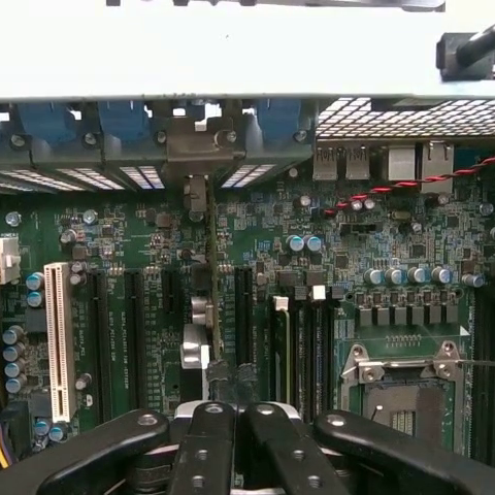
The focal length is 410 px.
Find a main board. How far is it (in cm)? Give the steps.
Pixel: (341, 308)
Edges: (2, 306), (475, 309)
Apparent size = √((475 − 2)² + (309 − 306)²) = 473 px
Physical size ≈ 27.5 cm
Distance = focal length × physical size / apparent size = 410 × 27.5 / 473 = 23.8 cm
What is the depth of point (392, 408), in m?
0.240
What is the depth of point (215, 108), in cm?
11.5
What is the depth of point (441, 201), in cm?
22.7
